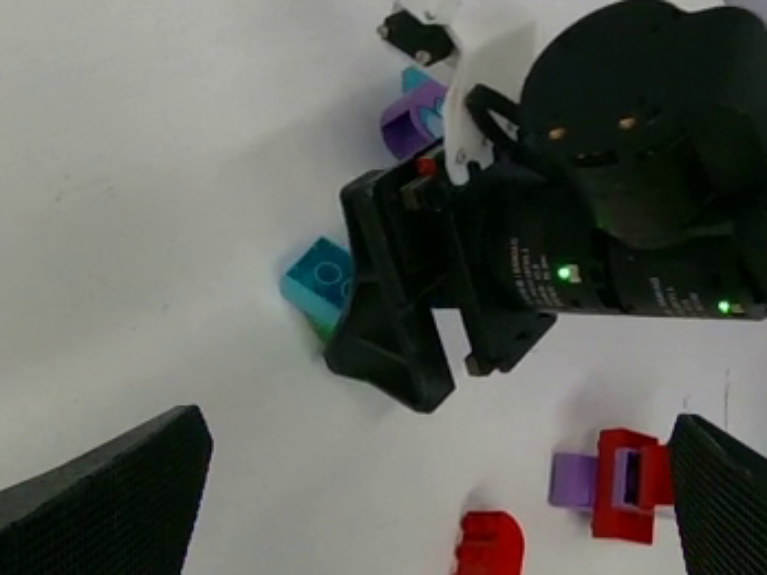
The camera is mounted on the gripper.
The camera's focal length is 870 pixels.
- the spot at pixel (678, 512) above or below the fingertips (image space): below
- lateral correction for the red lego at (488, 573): right
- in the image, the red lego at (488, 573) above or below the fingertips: below
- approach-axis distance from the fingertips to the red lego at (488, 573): 0.101m
